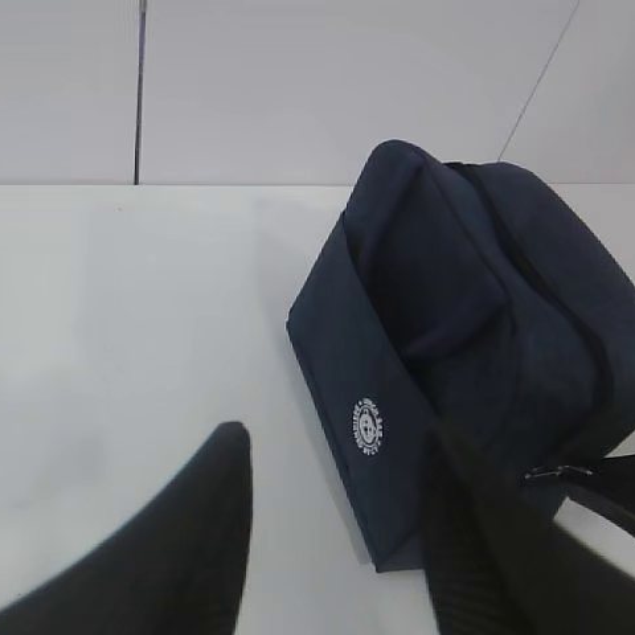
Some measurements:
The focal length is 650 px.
The lateral move that lines the hand up with the zipper at <603, 390> is 13.0 cm to the right.
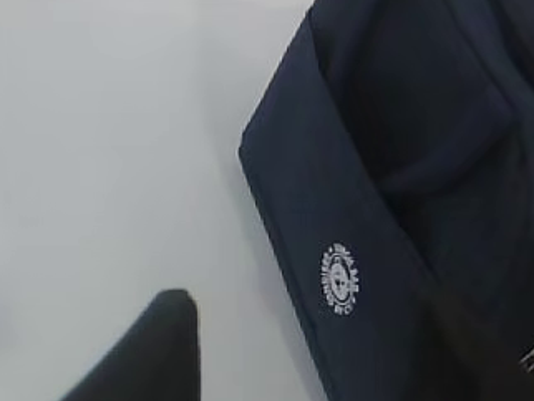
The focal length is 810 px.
The lateral move that lines the hand up with the bag at <460, 133> is 6.7 cm to the right.
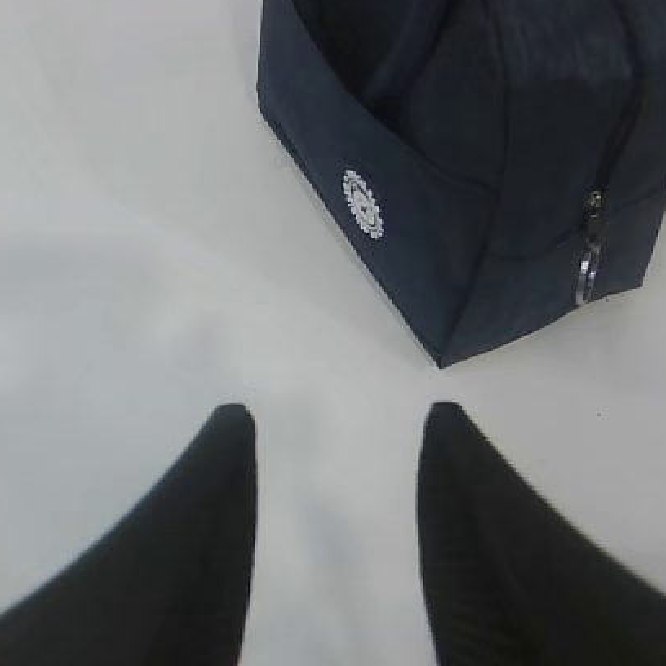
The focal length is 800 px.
The lateral move that lines the hand up with the dark navy fabric lunch bag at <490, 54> is 5.4 cm to the right.
